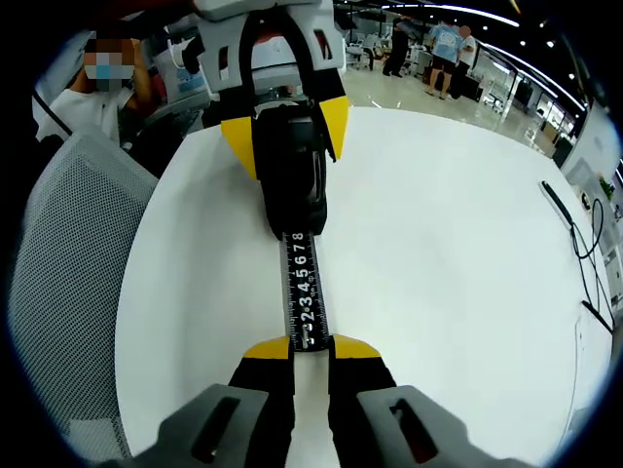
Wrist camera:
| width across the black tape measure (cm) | 2.2 |
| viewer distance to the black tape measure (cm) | 14.0 |
